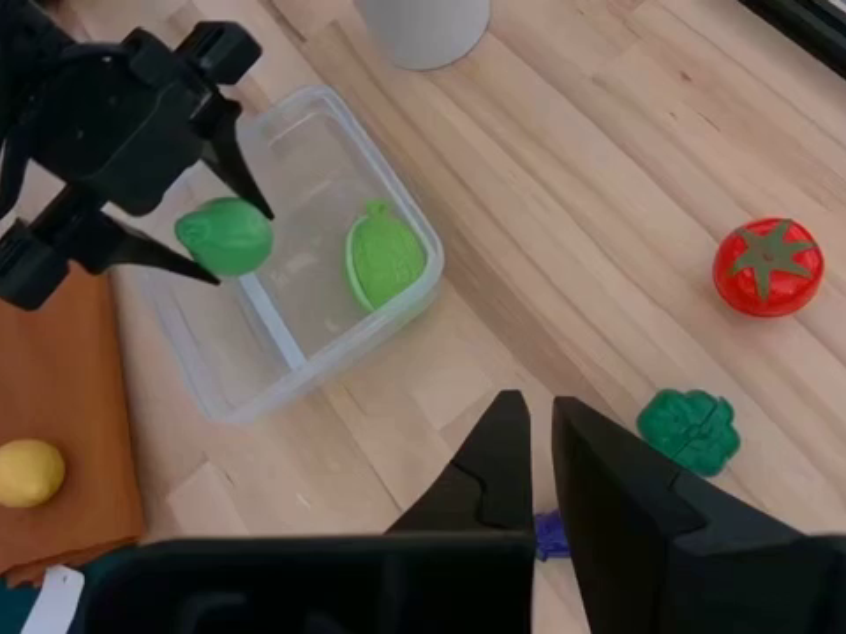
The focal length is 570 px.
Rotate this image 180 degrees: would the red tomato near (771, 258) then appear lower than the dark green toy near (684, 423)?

Yes.

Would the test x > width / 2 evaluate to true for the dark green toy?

Yes.

